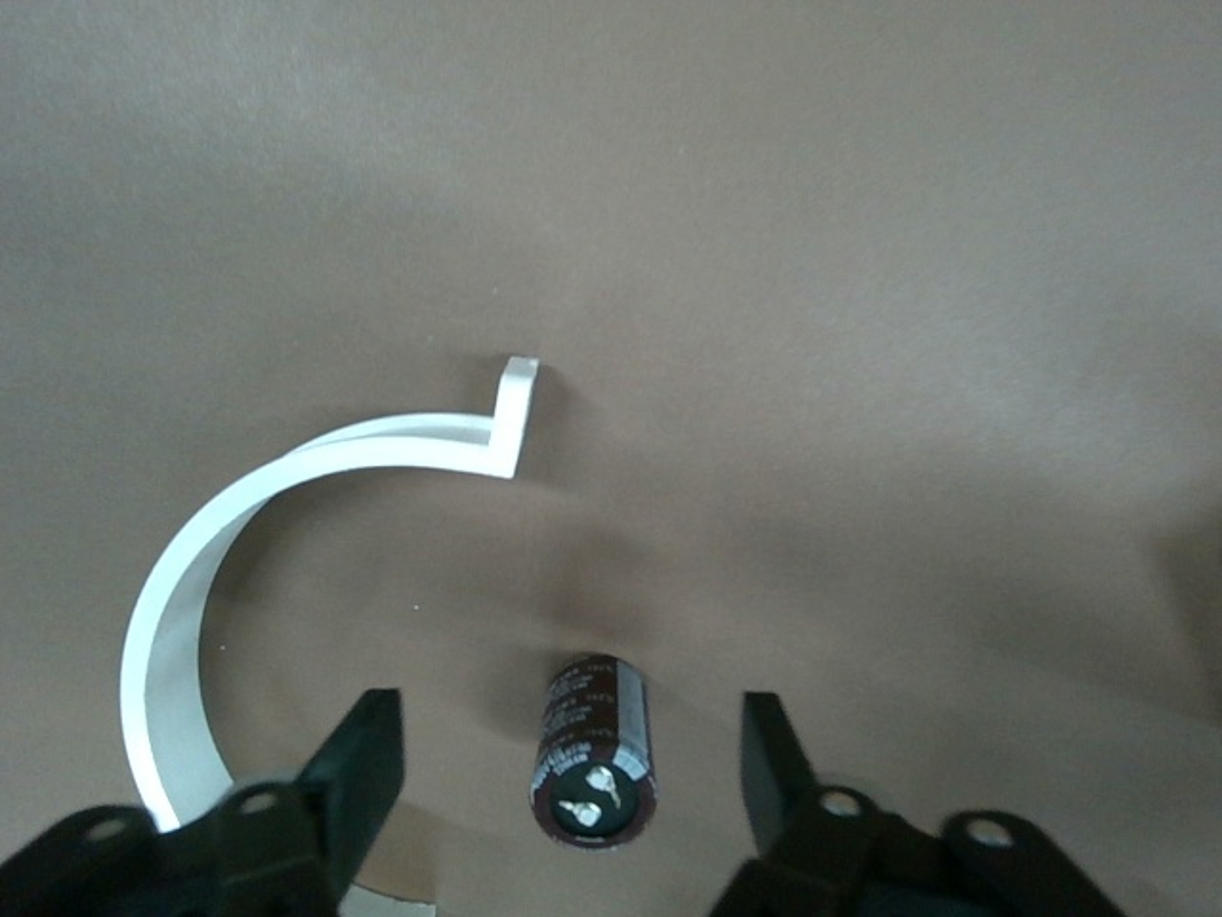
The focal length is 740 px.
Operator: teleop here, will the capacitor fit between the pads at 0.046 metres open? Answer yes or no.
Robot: Yes
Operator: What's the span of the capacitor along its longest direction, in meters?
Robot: 0.051 metres
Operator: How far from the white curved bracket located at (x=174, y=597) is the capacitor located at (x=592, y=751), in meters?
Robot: 0.112 metres
